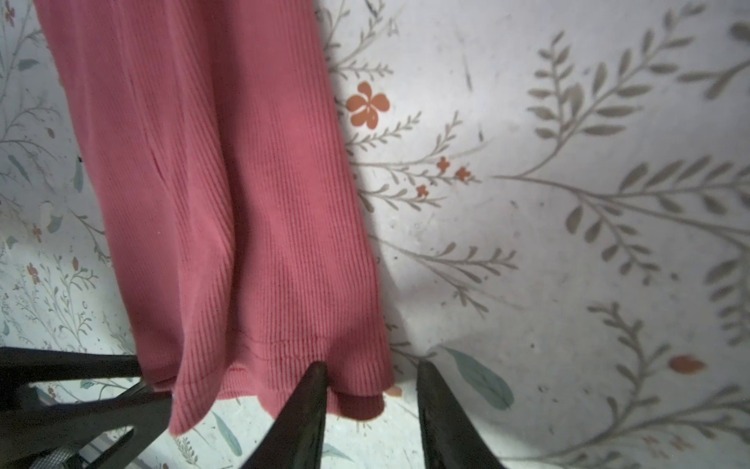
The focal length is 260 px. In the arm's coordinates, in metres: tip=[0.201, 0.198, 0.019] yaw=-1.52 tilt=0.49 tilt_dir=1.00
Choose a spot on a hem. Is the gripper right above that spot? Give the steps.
Hem: at (361, 377)
Spot straight below the gripper: (373, 379)
Error right in the image ≈ -0.004 m
Error up in the image ≈ -0.001 m
Image right, in the arm's axes = (cos(yaw), sin(yaw)) = (cos(-1.52), sin(-1.52)) = (0.051, -0.999)
Image up, in the arm's axes = (-sin(yaw), cos(yaw)) = (0.999, 0.051)
Move = error right * image right + error up * image up = -0.004 * (0.051, -0.999) + (-0.001) * (0.999, 0.051) = (-0.001, 0.004) m
New position = tip + move = (0.201, 0.198) + (-0.001, 0.004) = (0.200, 0.202) m
Distance to move = sqrt((-0.001)^2 + 0.004^2) = 0.004 m
Lined up (within 0.02 m)? 0.004 < 0.02, so yes
